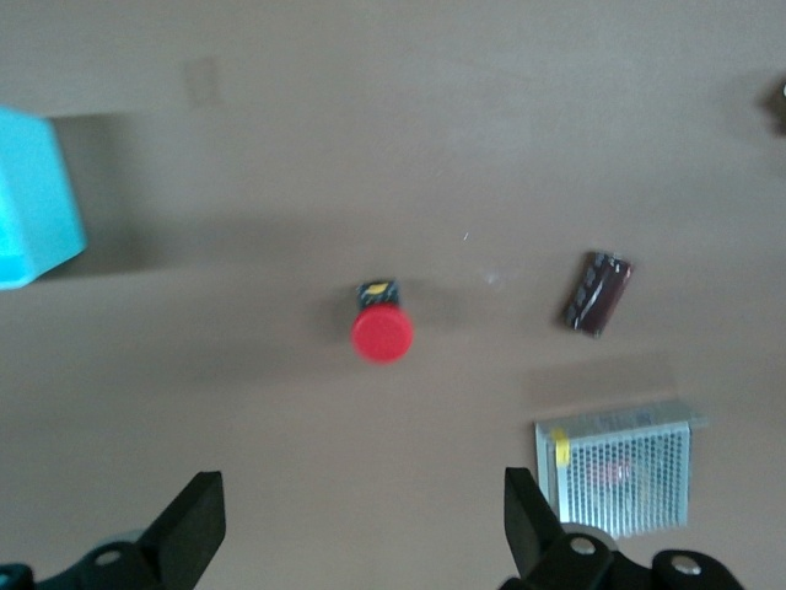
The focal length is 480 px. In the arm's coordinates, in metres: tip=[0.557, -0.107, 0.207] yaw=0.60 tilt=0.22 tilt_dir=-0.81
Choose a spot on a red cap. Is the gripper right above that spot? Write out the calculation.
Red cap: at (382, 334)
Where the gripper would land: (371, 333)
Offset right in the picture ≈ 0.007 m
Offset up in the picture ≈ -0.001 m
Picture right, in the arm's axes = (cos(yaw), sin(yaw)) = (cos(0.60), sin(0.60)) = (0.825, 0.565)
Picture up, in the arm's axes = (-sin(yaw), cos(yaw)) = (-0.565, 0.825)
Move = offset right × picture right + offset up × picture up = 0.007 × (0.825, 0.565) + (-0.001) × (-0.565, 0.825) = (0.006, 0.003) m
Goal = tip + move = (0.557, -0.107) + (0.006, 0.003) = (0.563, -0.104) m
Length of the move = √(0.006² + 0.003²) = 0.007 m
Lined up (within 0.02 m)? 0.007 < 0.02, so yes
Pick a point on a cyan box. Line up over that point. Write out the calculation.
Cyan box: at (36, 202)
Where the gripper would land: (371, 333)
Offset right in the picture ≈ -0.206 m
Offset up in the picture ≈ 0.084 m
Picture right, in the arm's axes = (cos(yaw), sin(yaw)) = (cos(0.60), sin(0.60)) = (0.825, 0.565)
Picture up, in the arm's axes = (-sin(yaw), cos(yaw)) = (-0.565, 0.825)
Move = offset right × picture right + offset up × picture up = -0.206 × (0.825, 0.565) + 0.084 × (-0.565, 0.825) = (-0.217, -0.047) m
Goal = tip + move = (0.557, -0.107) + (-0.217, -0.047) = (0.340, -0.154) m
Length of the move = √((-0.217)² + (-0.047)²) = 0.222 m
Lined up before moving (within 0.02 m)? 0.222 ≥ 0.02, so no
